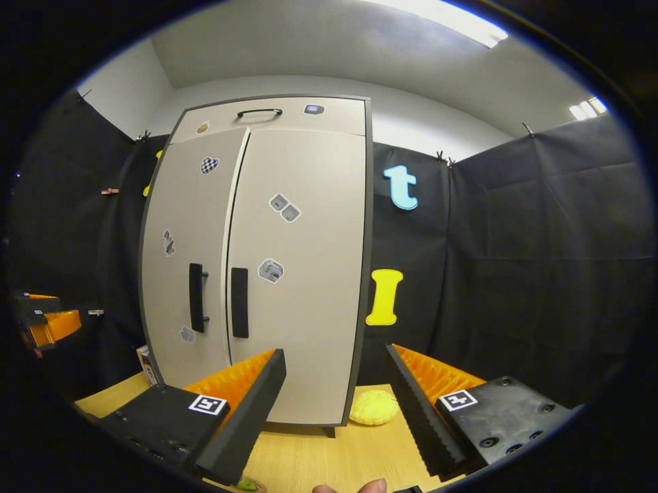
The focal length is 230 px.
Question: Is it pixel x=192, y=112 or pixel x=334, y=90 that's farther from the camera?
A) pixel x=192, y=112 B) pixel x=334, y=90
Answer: B)

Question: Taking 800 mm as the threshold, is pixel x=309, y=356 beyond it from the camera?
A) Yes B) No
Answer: B)

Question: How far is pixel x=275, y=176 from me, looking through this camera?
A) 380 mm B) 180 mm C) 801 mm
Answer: A)

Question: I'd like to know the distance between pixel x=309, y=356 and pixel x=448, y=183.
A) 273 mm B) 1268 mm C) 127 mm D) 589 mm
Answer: B)

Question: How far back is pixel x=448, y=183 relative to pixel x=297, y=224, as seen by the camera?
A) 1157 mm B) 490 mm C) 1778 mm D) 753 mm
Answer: D)

